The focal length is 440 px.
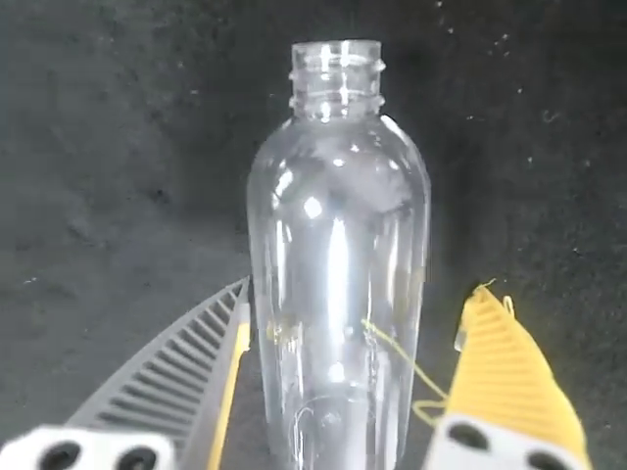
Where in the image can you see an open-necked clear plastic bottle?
(338, 196)

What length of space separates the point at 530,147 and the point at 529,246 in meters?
0.029

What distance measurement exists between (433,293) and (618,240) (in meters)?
0.053

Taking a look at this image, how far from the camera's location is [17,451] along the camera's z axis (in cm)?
6.8

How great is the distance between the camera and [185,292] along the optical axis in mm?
140

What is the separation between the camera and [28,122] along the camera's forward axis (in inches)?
4.78

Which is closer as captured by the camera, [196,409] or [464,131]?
[196,409]

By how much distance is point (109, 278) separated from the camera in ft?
0.457

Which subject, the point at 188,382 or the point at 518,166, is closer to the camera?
the point at 188,382

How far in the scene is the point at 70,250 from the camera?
0.136 m

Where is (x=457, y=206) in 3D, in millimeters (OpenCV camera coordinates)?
(43, -7, 124)

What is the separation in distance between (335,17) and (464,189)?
2.21 inches

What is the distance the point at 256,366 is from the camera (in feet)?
0.495

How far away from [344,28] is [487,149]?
1.90 inches

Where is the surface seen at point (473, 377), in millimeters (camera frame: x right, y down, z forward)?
(35, 30, 91)

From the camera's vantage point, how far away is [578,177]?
119 mm

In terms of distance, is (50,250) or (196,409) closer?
(196,409)

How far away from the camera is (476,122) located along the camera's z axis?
4.53 inches
